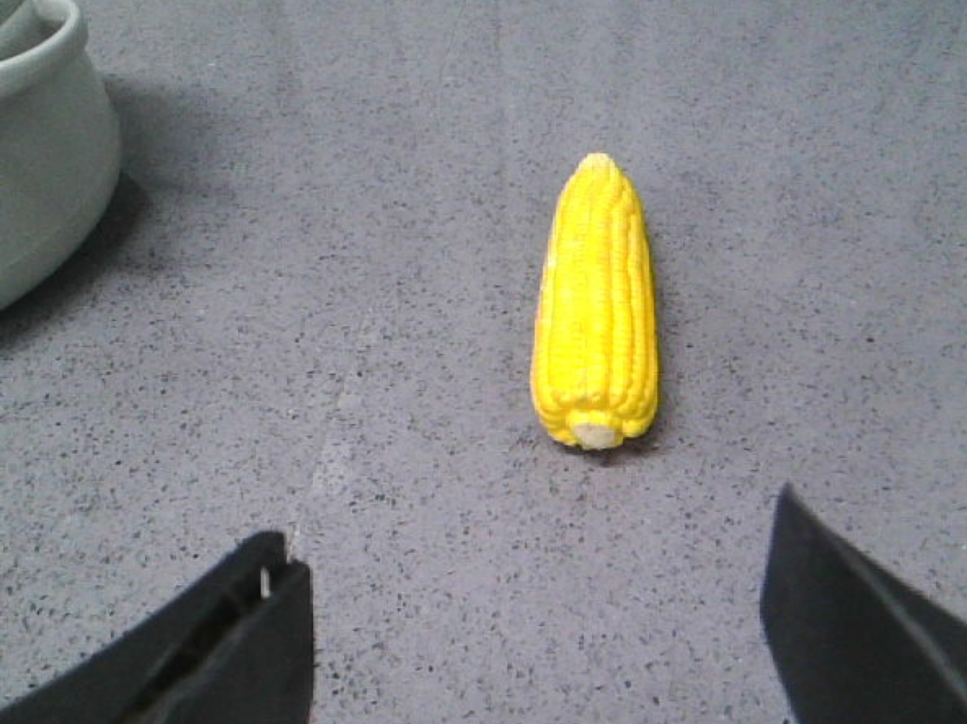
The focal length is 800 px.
What is the fingertip distance to the corn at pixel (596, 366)?
0.194 m.
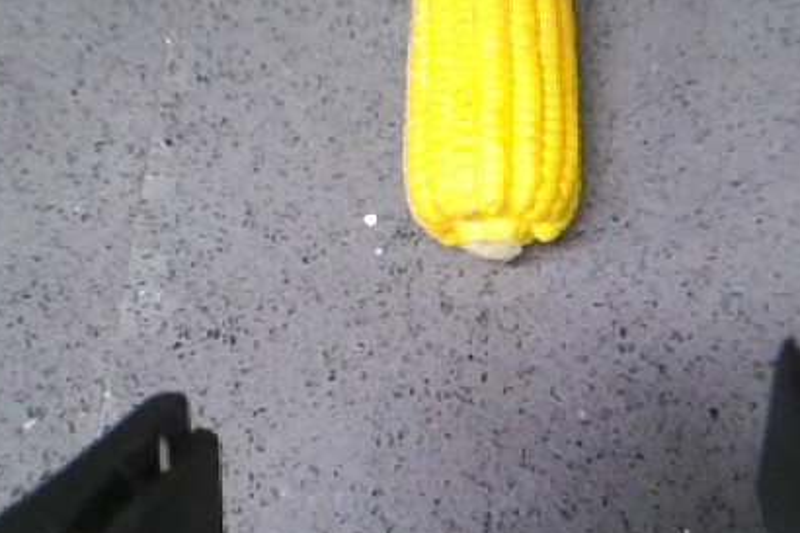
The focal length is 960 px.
What is the fingertip distance to the corn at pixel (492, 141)?
0.152 m.
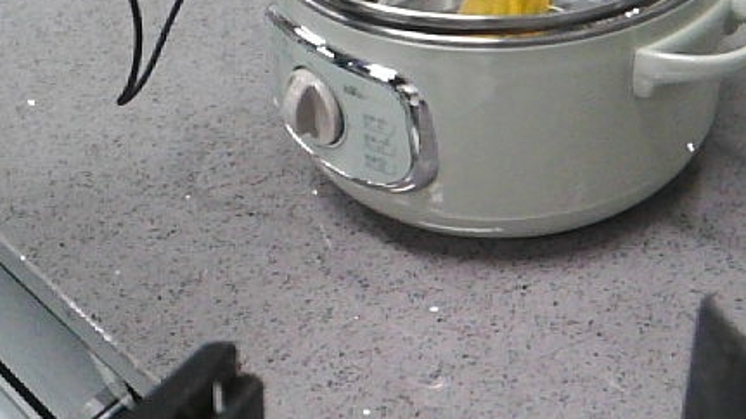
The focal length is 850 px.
What is the fingertip distance to the pot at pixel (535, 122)?
0.264 m.
